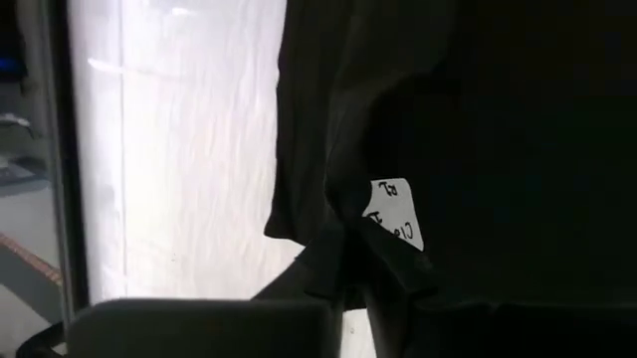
Seen from the camera, point [357, 323] lies at a depth of 221 mm.
Between point [393, 258] and point [468, 178], the one more in the foreground is point [393, 258].
A string stretched from point [393, 258] to point [468, 178] would measure 120 mm.
Along the camera's viewing axis, point [139, 253] is 303 mm out.
Point [149, 55] appears at a camera distance of 250 mm.
From the look of it, point [564, 123] is 154 mm from the camera.
Point [388, 101] is at a depth of 182 mm.
The distance separating point [564, 123] and point [357, 323] is roughly 170 mm.
